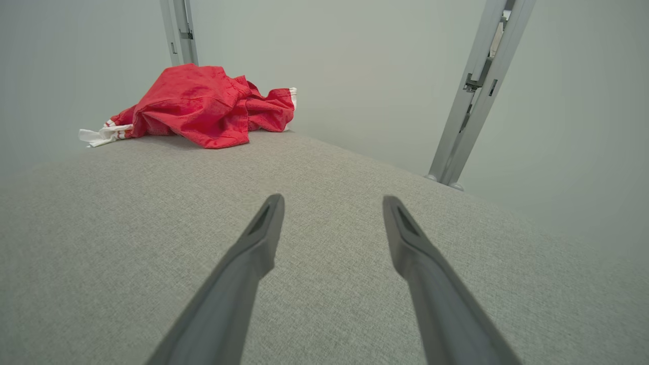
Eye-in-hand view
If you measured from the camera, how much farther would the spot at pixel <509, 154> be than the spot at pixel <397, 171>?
14.5cm
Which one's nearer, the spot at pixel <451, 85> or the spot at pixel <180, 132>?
the spot at pixel <180, 132>
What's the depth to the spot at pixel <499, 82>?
51.7cm
